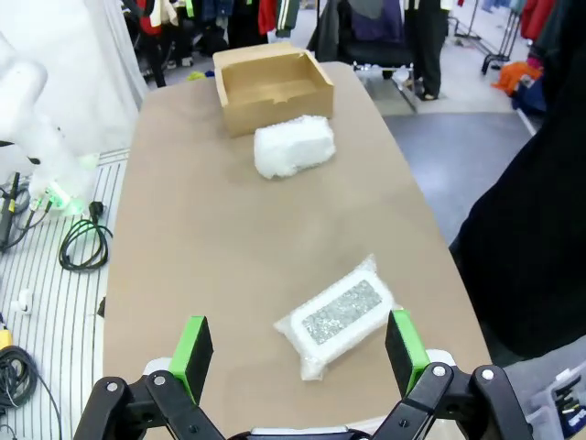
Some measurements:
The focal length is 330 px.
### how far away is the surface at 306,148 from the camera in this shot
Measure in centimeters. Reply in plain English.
From the lens, the surface at 306,148 is about 60.2 centimeters away.

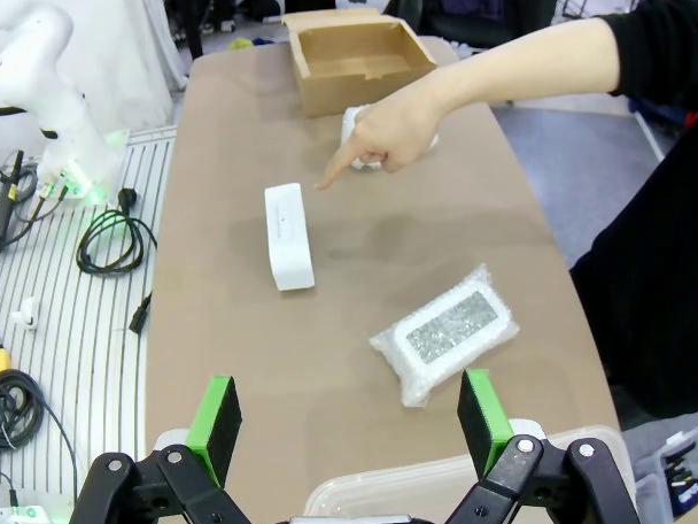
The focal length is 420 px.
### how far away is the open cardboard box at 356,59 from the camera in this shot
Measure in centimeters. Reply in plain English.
From the lens, the open cardboard box at 356,59 is about 82.3 centimeters away.

